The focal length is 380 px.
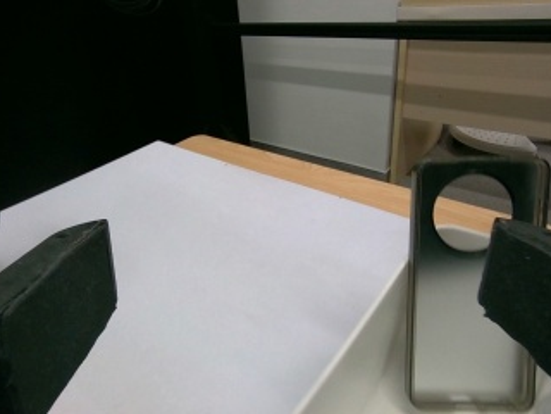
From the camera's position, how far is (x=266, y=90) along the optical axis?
179.8 centimetres

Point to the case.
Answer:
[474,285]

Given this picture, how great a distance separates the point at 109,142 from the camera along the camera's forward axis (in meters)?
1.325

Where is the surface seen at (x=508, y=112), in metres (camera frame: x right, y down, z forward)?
(0.778, -0.314, 1.268)

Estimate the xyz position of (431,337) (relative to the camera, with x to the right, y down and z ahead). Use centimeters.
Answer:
(10.0, 8.4, 24.4)

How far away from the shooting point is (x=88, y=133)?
1256mm

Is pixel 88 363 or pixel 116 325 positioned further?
pixel 116 325

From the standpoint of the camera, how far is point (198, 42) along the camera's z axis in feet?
4.979

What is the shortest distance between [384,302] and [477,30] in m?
0.958

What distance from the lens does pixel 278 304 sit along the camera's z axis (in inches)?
13.69

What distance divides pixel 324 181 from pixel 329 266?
0.689 feet

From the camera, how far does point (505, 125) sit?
1291 mm

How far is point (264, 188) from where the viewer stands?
1.741 feet

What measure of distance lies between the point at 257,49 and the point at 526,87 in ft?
3.515

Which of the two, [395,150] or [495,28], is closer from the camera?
[495,28]

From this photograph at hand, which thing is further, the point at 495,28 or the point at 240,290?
the point at 495,28

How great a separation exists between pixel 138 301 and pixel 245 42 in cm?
161.6

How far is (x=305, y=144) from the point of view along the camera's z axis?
5.976ft
